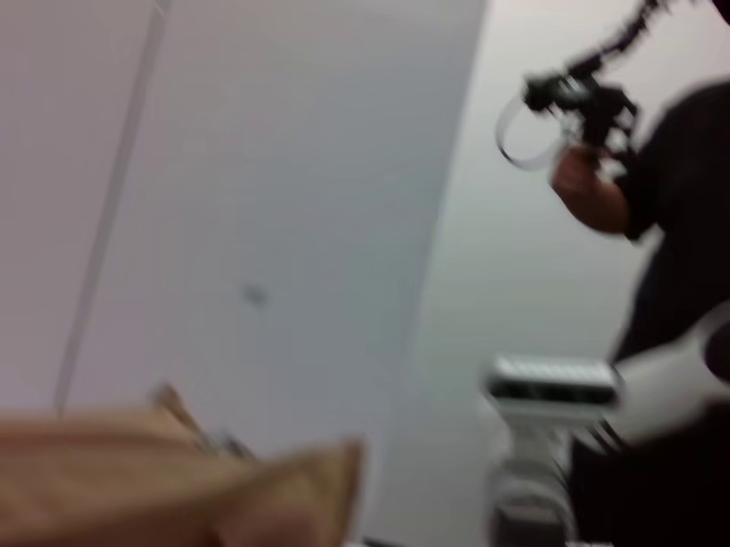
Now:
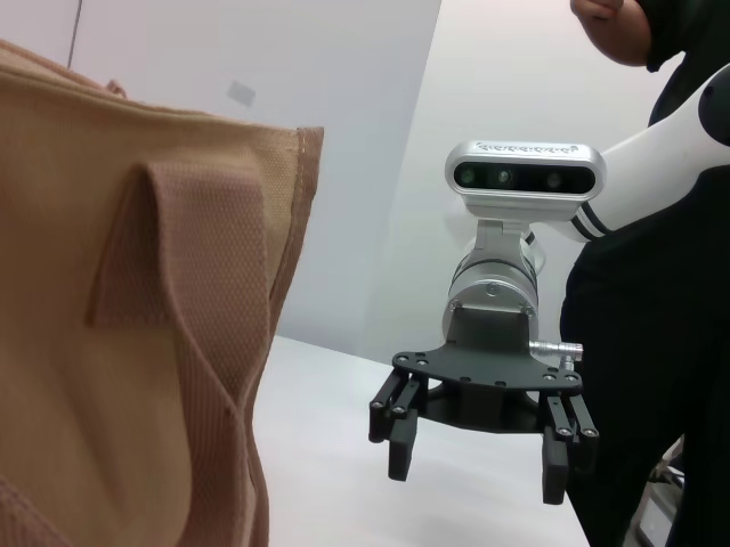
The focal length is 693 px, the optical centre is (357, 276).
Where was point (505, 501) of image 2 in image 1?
out of view
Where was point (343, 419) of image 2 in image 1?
out of view
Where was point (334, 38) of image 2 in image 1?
[342, 239]
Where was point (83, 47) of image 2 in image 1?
[106, 256]
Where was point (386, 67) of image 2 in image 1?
[391, 264]
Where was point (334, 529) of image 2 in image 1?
out of view
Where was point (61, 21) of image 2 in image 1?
[86, 236]
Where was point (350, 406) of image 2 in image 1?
out of view
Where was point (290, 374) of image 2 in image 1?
out of view
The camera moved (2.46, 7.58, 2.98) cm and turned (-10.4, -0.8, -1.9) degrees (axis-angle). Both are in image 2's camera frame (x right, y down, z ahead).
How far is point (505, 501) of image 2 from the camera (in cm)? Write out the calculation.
In image 1: out of view, so can't triangulate
Depth ≈ 58.2 cm
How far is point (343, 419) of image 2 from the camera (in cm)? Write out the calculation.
In image 1: out of view, so can't triangulate
Depth ≈ 66.7 cm
